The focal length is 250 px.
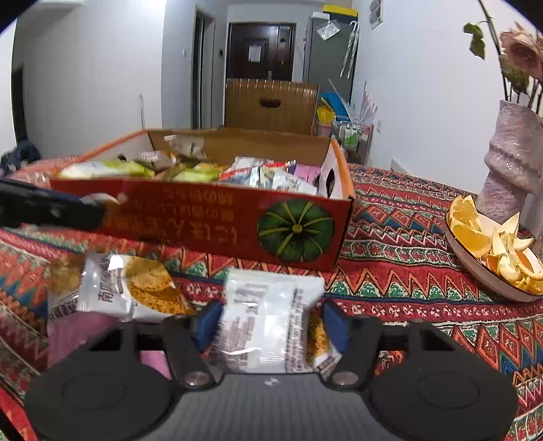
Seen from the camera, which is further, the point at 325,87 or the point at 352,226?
the point at 325,87

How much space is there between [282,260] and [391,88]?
1.553 m

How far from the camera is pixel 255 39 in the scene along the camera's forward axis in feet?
10.617

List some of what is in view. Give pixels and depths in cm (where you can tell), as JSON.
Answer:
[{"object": "pink vase", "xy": [509, 159]}, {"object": "packet", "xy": [136, 288], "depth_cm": 13.2}]

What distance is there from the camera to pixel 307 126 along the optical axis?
939mm

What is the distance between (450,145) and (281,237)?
2.809ft

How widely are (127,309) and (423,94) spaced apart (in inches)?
49.47

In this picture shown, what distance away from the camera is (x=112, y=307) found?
0.121 m

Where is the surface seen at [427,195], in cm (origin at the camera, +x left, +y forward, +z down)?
(-27.9, 39.1, -9.1)

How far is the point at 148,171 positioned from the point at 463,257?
41.2 centimetres

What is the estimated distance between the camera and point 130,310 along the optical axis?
0.124 metres

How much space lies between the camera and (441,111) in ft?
2.323

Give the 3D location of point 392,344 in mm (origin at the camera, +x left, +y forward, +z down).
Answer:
(-43, 79, 36)

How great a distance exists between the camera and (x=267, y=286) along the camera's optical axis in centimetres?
13.1

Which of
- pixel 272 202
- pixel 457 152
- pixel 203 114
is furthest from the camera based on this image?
pixel 203 114

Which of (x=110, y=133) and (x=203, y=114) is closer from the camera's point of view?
(x=110, y=133)

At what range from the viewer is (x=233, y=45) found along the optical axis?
3311 millimetres

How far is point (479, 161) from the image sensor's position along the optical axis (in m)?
0.523
